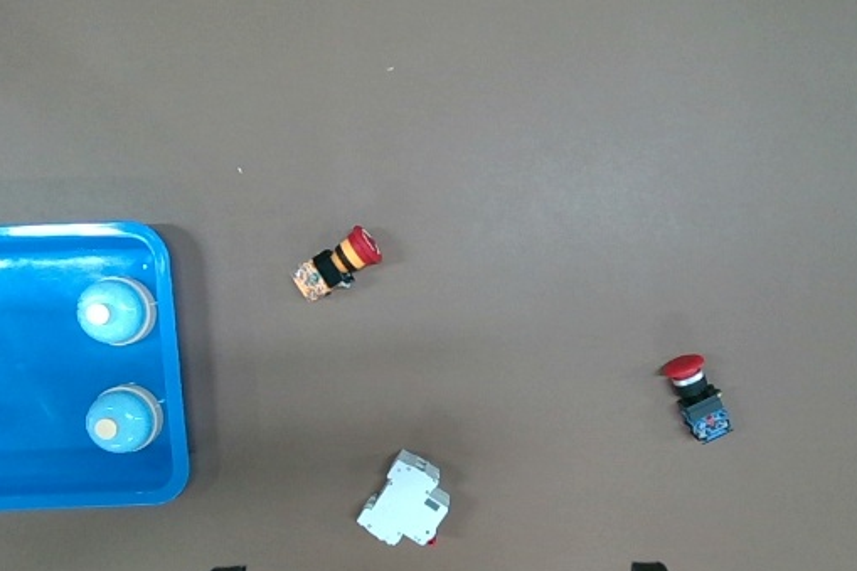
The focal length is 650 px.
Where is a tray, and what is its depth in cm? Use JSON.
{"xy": [24, 378], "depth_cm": 62.6}
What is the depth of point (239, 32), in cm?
58.6
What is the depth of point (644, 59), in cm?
58.8
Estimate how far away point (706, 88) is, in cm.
59.1
